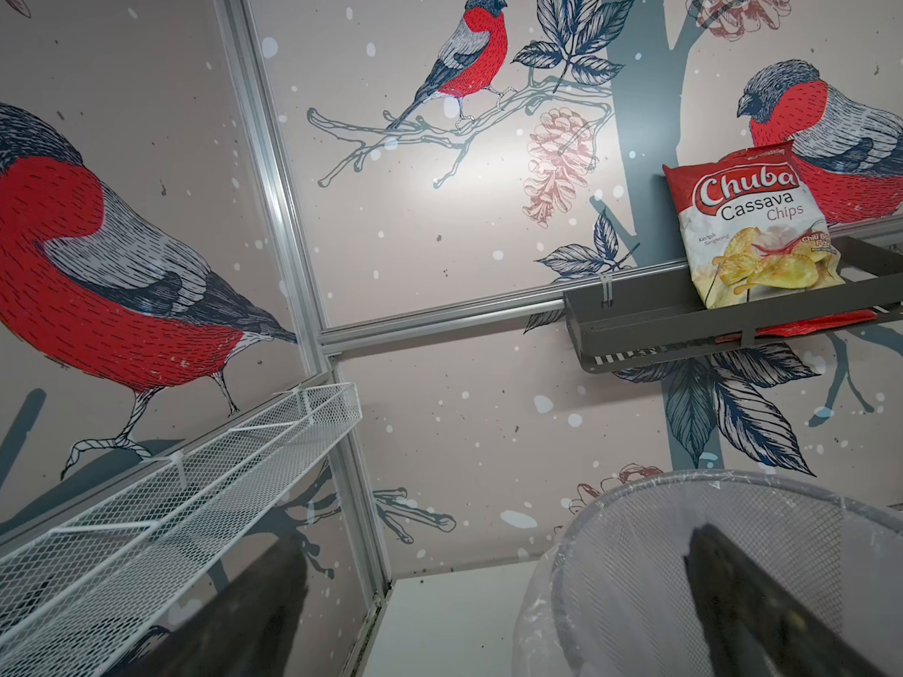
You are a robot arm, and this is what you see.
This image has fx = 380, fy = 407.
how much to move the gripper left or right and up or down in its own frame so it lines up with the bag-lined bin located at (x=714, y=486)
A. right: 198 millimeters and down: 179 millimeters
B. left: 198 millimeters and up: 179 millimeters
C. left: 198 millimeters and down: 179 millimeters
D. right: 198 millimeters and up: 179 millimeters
A.
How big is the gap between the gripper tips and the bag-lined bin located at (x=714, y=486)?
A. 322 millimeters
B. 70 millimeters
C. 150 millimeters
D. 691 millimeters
A.
